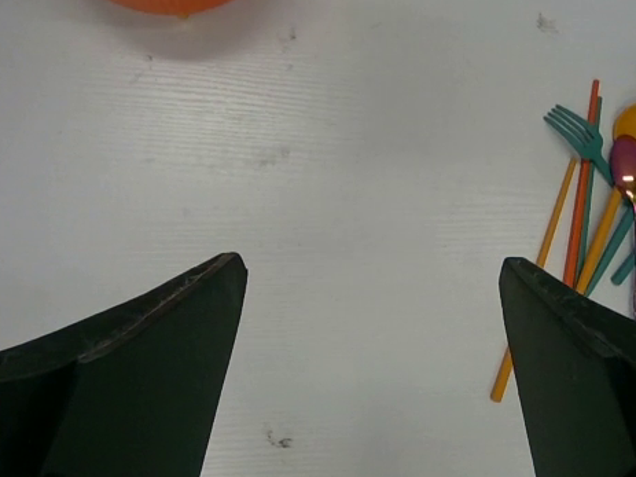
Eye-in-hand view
The forward offset of the teal fork at 572,127 from the gripper's fingertips along the approach axis is 220 millimeters.
To line the gripper up with the teal fork at 572,127, it needs to move 140 millimeters right.
